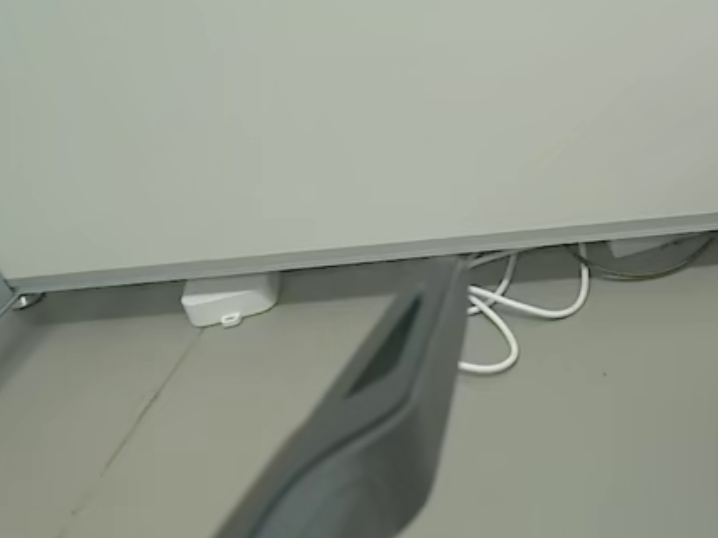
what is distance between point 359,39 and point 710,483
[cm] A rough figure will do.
about 47 cm

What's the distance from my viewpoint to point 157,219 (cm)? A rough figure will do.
about 90 cm

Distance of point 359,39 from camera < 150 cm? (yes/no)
yes

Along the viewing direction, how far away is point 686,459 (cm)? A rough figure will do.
about 61 cm

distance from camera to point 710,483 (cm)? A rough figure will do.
about 59 cm

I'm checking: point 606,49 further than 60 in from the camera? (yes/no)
no

